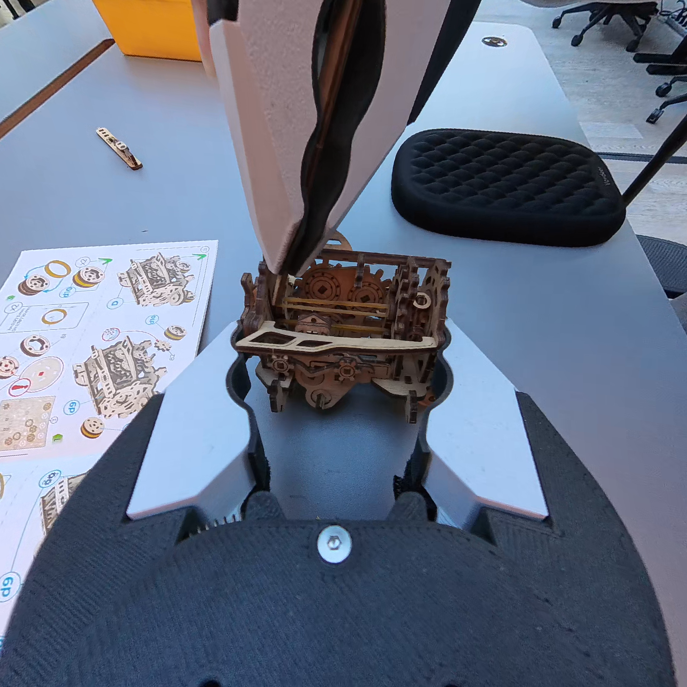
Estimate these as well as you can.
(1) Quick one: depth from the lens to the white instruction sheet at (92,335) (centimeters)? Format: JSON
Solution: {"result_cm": 17.9}
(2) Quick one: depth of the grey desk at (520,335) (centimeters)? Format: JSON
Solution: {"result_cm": 18.8}
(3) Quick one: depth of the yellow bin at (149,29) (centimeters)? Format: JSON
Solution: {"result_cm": 34.3}
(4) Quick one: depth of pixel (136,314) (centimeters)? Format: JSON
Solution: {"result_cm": 18.8}
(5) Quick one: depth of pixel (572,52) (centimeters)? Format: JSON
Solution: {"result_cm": 219.3}
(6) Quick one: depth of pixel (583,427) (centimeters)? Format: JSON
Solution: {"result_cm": 16.1}
